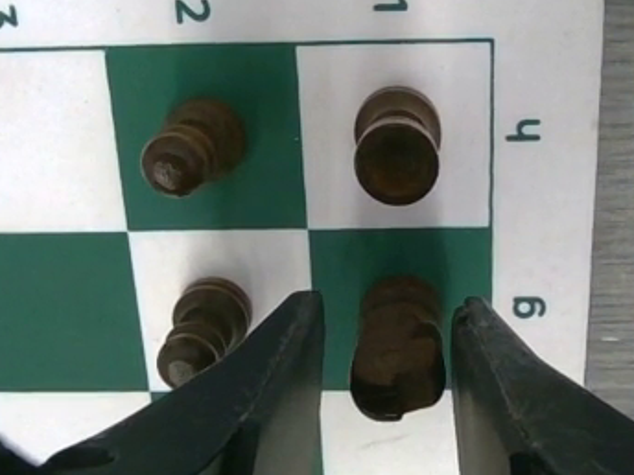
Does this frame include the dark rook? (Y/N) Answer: Y
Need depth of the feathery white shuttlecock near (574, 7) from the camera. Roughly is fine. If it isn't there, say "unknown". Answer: unknown
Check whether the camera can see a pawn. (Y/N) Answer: Y
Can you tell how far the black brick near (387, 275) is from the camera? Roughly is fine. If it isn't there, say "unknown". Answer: unknown
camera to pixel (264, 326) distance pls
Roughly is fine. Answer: 0.12m
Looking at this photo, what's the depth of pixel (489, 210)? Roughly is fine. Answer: 0.16m
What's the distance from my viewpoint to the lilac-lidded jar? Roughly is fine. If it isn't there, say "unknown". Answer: unknown
